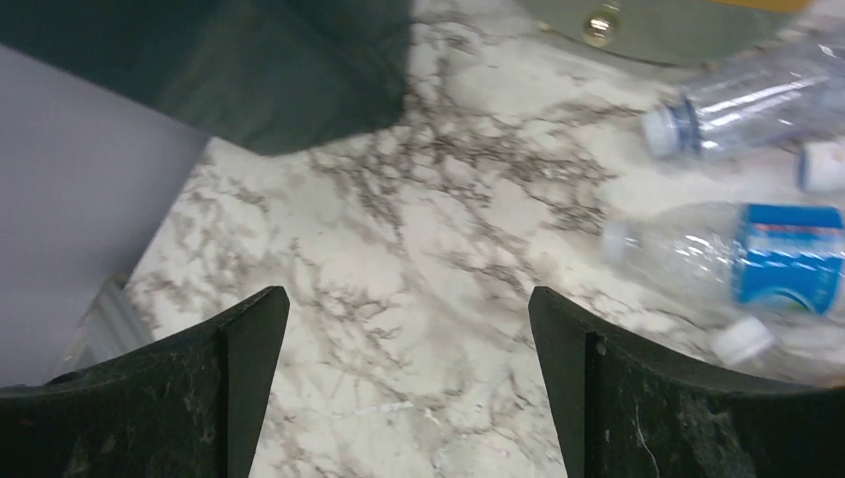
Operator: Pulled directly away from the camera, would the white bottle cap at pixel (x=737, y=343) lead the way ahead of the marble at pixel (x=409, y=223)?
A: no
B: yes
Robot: A
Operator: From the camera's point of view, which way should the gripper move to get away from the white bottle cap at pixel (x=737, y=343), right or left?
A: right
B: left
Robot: B
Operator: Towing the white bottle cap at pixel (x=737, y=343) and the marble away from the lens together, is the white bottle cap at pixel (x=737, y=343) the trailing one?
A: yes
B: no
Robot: A
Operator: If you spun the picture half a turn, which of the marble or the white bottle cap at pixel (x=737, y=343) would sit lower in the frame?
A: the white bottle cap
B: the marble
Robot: B
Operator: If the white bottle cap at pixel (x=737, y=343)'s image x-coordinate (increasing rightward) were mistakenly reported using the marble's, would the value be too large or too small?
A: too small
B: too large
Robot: A
